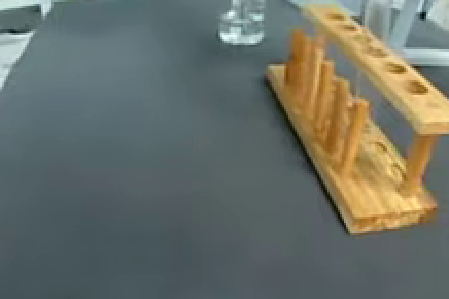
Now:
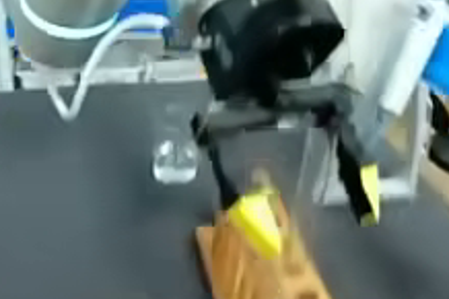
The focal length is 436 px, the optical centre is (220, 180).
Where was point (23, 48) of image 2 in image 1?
out of view
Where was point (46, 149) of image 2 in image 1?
[107, 34]
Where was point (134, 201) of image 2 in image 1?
[202, 57]
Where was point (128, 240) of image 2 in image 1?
[197, 80]
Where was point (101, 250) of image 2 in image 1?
[169, 87]
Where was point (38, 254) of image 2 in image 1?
[101, 93]
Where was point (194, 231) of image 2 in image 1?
[265, 72]
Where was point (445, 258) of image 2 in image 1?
out of view
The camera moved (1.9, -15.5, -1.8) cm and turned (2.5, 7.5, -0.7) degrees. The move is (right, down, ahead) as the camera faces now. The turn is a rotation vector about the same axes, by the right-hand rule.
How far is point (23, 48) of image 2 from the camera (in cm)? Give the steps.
Same point in image 1: out of view, so can't triangulate
Depth ≈ 39.1 cm
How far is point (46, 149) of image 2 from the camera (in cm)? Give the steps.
Same point in image 1: (107, 34)
Lens distortion: too large to triangulate
Depth ≈ 60.8 cm
